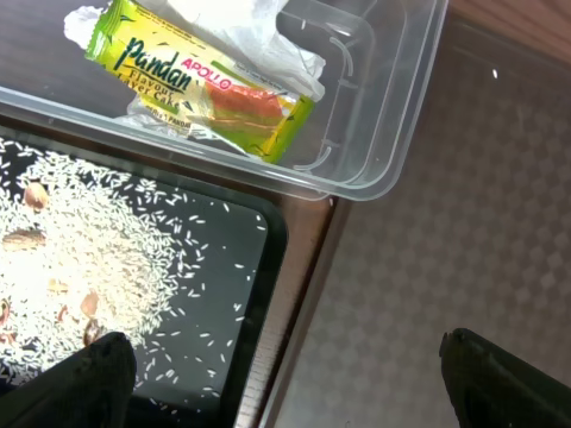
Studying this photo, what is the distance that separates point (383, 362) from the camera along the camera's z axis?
1.003 feet

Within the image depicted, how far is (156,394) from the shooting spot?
284 millimetres

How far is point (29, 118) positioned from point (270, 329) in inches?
8.98

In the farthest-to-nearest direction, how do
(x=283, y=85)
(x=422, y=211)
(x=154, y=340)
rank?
(x=422, y=211), (x=154, y=340), (x=283, y=85)

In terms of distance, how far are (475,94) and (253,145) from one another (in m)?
0.18

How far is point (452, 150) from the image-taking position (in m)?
0.30

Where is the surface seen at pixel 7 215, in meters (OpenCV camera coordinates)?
(-0.194, 0.001, 0.267)

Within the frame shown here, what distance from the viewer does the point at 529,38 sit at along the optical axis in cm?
30.9

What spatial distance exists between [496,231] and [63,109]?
31.3 cm

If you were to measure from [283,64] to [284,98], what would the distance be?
0.02 m

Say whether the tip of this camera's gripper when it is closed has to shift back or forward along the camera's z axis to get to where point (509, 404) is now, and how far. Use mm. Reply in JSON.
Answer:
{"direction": "back", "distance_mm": 26}

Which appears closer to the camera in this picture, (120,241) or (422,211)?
(120,241)

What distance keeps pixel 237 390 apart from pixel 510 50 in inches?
13.49

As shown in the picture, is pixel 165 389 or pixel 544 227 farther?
pixel 544 227

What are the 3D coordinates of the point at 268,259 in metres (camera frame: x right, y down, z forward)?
(-0.013, 0.034, 0.291)

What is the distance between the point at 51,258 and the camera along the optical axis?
0.890ft

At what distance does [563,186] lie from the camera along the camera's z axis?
31.8 centimetres

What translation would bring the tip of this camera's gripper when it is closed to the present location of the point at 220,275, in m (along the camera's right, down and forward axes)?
(-0.047, 0.012, 0.192)

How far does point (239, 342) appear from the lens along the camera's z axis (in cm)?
29.1

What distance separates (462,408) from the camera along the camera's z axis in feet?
0.28

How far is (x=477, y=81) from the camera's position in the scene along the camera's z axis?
0.30 metres

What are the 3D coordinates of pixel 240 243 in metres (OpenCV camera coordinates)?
(-0.033, 0.022, 0.288)

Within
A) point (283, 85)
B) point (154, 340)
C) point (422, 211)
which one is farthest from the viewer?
point (422, 211)

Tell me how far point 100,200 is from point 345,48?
21.0 cm

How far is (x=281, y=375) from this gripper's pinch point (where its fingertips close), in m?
0.22

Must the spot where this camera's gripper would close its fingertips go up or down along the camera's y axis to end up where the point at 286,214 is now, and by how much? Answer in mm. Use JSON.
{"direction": "up", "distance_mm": 33}
